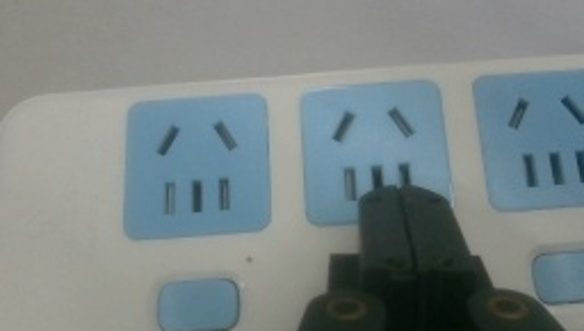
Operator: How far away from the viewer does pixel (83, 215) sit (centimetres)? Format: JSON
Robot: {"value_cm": 12.1}
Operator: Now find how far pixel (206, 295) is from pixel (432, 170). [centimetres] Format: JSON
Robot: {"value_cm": 5.9}
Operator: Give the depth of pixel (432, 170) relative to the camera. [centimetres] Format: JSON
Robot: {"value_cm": 11.3}
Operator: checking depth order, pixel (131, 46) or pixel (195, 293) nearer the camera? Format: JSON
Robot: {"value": "pixel (195, 293)"}
